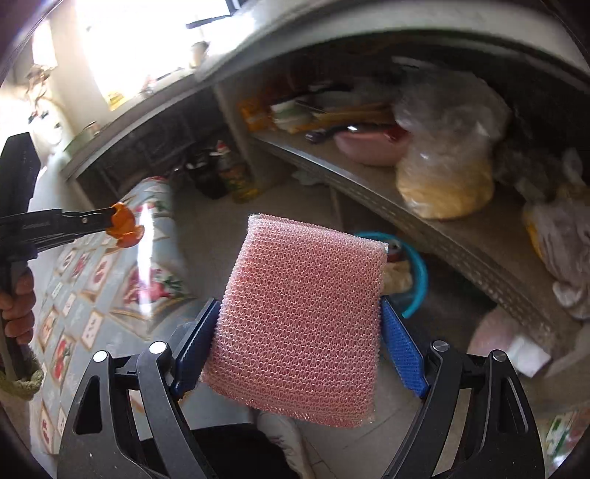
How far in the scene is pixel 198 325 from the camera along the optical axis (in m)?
0.08

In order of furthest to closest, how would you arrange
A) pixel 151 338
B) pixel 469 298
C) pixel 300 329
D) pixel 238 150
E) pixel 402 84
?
pixel 238 150 > pixel 469 298 > pixel 402 84 > pixel 151 338 > pixel 300 329

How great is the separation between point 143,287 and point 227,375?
251 mm

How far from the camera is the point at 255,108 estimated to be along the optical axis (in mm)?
921

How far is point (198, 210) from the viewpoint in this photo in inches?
50.09

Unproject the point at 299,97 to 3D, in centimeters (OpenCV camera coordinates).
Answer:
(-0.6, -51.6, 68.8)

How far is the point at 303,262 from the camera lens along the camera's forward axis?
11.2 cm

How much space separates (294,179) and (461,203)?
100.2cm

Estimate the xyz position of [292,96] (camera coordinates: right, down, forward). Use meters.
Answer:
(-0.034, -0.535, 0.706)

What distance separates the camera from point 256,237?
0.390 ft

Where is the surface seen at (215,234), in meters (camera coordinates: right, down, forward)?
(-0.431, -0.038, 1.072)

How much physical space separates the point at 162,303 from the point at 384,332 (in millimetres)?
255

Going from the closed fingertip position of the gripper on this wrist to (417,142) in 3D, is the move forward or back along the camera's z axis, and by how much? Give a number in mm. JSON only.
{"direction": "forward", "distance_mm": 152}

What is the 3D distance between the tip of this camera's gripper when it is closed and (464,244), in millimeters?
311

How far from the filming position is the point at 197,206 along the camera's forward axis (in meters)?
1.31

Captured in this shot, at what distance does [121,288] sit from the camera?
266 mm

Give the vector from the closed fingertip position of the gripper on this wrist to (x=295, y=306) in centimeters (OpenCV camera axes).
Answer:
(-0.4, -0.7, -2.9)

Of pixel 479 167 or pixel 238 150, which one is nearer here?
pixel 479 167

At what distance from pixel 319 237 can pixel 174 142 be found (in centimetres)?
155.8

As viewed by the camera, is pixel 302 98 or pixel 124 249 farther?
pixel 302 98

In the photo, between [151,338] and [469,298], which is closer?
[151,338]

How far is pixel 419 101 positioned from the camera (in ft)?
0.84

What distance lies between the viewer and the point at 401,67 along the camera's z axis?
1.459 ft

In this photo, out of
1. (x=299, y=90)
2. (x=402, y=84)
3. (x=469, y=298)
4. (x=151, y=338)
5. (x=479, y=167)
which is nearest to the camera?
(x=151, y=338)

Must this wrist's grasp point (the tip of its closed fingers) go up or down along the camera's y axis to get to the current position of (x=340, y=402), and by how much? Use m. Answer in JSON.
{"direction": "down", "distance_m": 0.032}

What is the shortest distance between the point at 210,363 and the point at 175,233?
1.299 ft

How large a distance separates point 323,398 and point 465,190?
39.7cm
